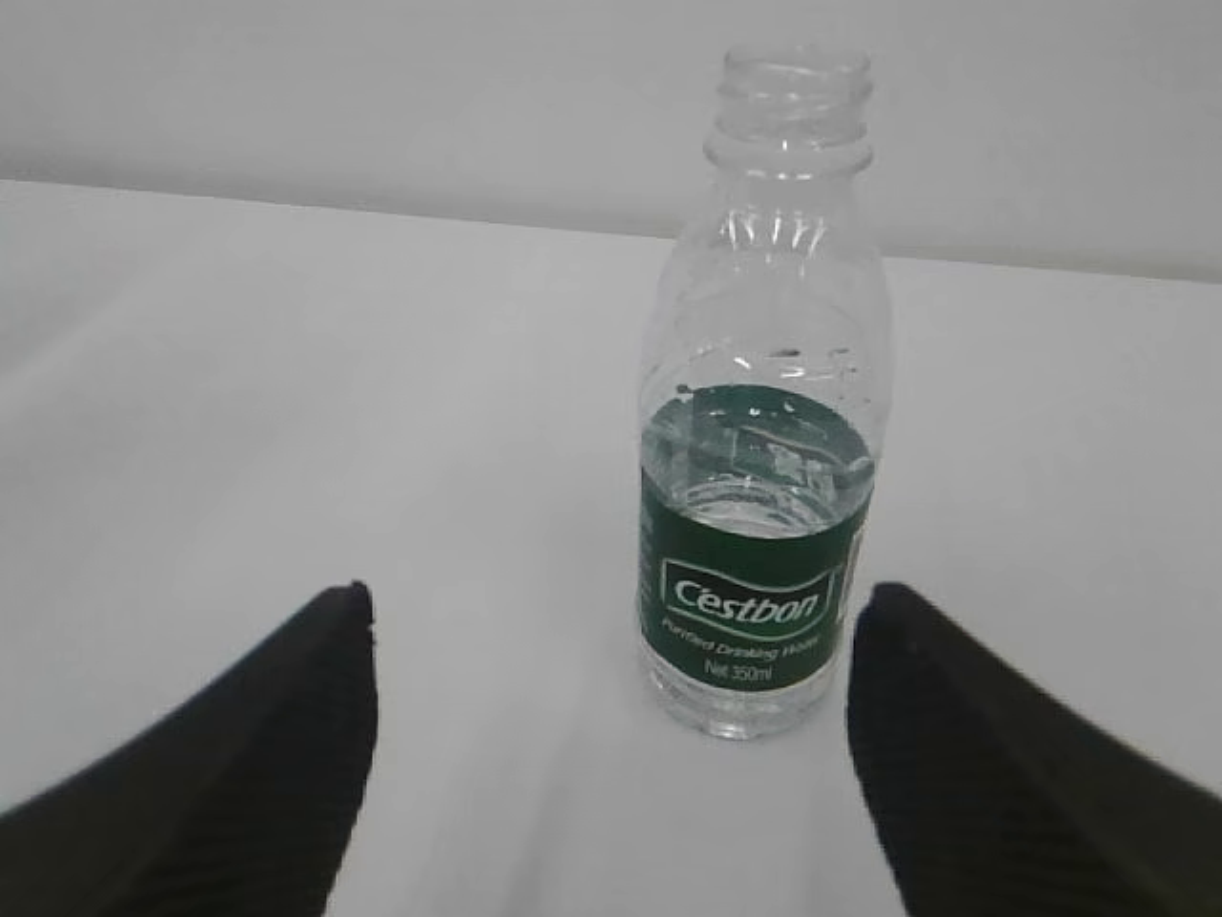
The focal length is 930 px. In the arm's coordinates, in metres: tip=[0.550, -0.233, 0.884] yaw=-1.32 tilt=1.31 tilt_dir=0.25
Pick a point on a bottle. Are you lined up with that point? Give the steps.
Bottle: pixel (762, 438)
Going straight down, the gripper lands: below the picture
Offset right in the picture ≈ 0.036 m
Offset up in the picture ≈ 0.074 m
Picture right, in the arm's axes = (cos(yaw), sin(yaw)) = (cos(-1.32), sin(-1.32)) = (0.248, -0.969)
Picture up, in the arm's axes = (-sin(yaw), cos(yaw)) = (0.969, 0.248)
Move = offset right × picture right + offset up × picture up = 0.036 × (0.248, -0.969) + 0.074 × (0.969, 0.248) = (0.081, -0.017) m
New position = tip + move = (0.550, -0.233) + (0.081, -0.017) = (0.631, -0.250) m
Length of the move = √(0.081² + (-0.017)²) = 0.083 m
Lined up (within 0.02 m)? 0.083 ≥ 0.02, so no
